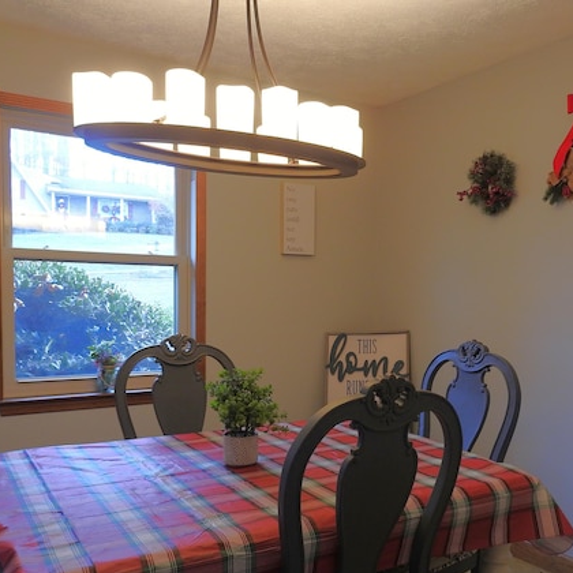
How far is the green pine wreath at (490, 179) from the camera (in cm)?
302.1
